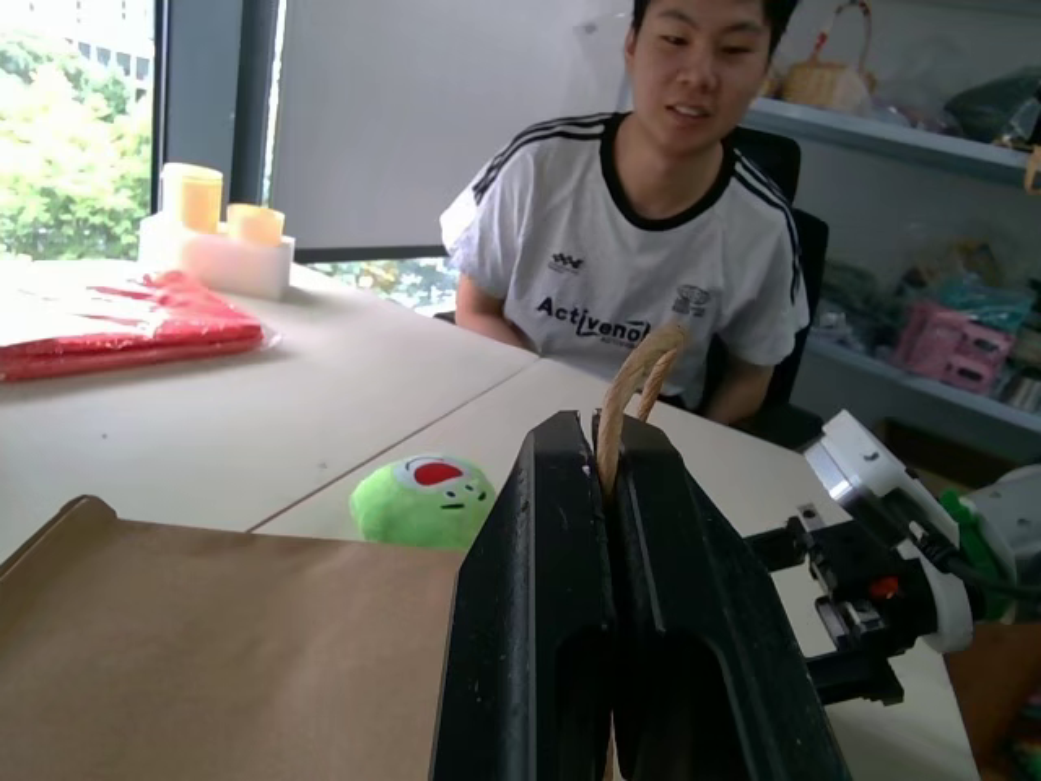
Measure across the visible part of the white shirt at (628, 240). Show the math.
Real span ~ 44.5 cm
Edge pixels: (522, 134), (750, 362)
Span in pixels = sqrt((750 - 522)**2 + (362 - 134)**2) = 322 px
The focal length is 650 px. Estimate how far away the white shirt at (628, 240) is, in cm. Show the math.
Distance = focal length * real span / span in pixels = 650 * 44.5 / 322 = 89.8 cm
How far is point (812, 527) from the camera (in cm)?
28.1
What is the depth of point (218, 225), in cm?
67.8
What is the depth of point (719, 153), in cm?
81.2
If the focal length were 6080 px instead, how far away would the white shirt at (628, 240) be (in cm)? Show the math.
Distance = focal length * real span / span in pixels = 6080 * 44.5 / 322 = 840.2 cm
